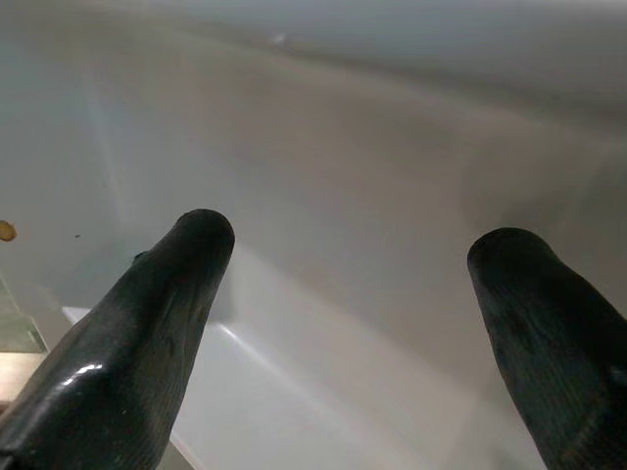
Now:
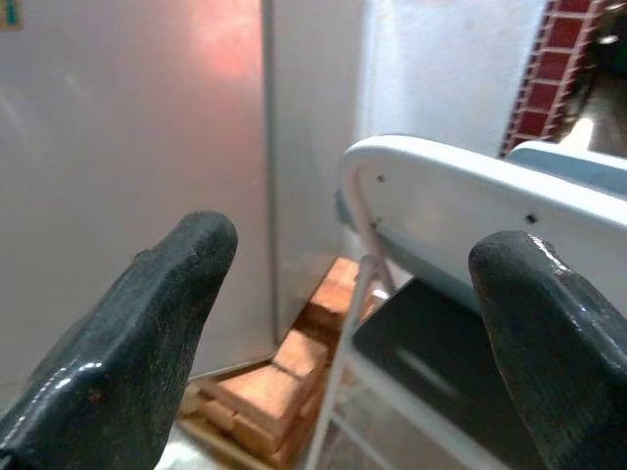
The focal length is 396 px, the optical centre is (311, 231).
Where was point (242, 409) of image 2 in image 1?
out of view
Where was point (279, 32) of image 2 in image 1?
out of view
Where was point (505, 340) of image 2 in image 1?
on the gripper
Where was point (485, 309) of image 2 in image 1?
on the gripper
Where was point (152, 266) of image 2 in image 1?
on the gripper
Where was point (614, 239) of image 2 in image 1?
out of view
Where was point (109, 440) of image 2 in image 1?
on the gripper
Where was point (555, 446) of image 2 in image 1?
on the gripper
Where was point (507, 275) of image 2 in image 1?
on the gripper
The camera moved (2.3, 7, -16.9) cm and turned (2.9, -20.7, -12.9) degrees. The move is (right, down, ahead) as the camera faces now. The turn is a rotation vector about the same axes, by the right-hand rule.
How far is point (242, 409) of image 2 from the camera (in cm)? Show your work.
Match in image 1: out of view, so can't triangulate
Depth ≈ 77.9 cm
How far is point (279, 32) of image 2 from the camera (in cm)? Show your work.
Match in image 1: out of view, so can't triangulate
Depth ≈ 50.9 cm
